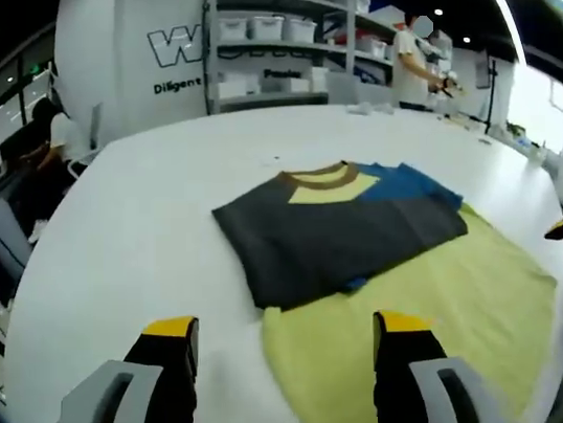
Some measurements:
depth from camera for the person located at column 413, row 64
about 45.8 in
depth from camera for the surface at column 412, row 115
about 41.8 in
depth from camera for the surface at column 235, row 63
about 82.5 in
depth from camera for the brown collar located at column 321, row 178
about 13.0 in
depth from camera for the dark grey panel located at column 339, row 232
about 8.9 in
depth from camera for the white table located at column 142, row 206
about 11.2 in
